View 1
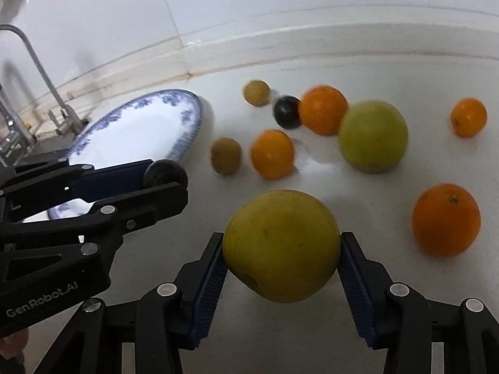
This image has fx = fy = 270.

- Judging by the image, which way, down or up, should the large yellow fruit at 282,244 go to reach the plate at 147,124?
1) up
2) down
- 1
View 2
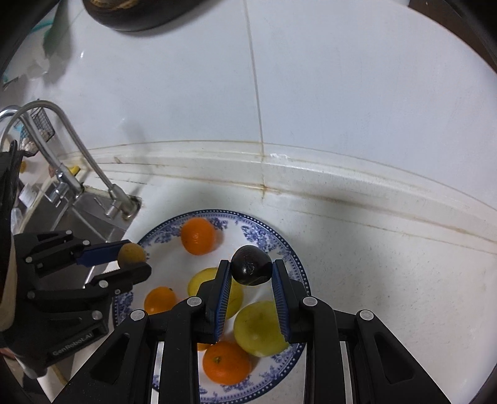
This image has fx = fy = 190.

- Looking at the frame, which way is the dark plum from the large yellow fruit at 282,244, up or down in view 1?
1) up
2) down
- 1
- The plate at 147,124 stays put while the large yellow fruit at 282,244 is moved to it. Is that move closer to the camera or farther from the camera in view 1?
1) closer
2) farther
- 2
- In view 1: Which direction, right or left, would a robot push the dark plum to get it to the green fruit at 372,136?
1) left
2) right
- 2
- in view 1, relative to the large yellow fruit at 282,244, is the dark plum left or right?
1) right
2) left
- 2
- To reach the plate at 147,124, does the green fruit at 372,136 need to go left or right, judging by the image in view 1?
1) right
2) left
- 2
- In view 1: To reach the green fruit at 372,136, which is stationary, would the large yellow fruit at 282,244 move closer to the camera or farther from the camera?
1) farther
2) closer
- 1
